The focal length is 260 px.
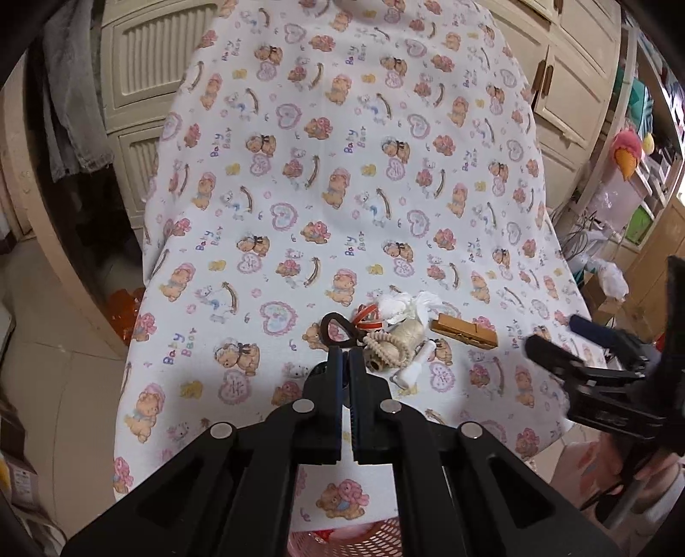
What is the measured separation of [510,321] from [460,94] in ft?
1.029

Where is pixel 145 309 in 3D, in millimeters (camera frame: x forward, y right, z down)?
(194, -182, 22)

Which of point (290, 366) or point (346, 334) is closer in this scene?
point (290, 366)

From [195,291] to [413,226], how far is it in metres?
0.261

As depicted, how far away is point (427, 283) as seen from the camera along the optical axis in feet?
0.922

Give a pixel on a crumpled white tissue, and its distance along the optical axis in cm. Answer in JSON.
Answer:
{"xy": [407, 305], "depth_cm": 23.0}

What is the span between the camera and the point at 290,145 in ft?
0.920

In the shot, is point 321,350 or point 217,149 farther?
point 217,149

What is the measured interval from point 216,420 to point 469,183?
393mm

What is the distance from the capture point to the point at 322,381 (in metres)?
0.095

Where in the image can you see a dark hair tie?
(336, 330)

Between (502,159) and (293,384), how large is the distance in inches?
15.76

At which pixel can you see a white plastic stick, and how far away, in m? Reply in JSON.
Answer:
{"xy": [413, 371], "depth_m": 0.198}

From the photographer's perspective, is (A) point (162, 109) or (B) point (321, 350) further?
(A) point (162, 109)

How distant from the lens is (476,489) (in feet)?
0.141

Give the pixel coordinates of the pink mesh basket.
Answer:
[355, 540]

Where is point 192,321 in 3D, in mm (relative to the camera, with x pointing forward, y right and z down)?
(203, -131, 31)

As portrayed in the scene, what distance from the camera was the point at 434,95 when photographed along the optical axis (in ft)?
0.893

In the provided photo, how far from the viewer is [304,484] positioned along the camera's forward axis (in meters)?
0.134

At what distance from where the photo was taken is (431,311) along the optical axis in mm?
254

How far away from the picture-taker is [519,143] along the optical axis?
0.963ft
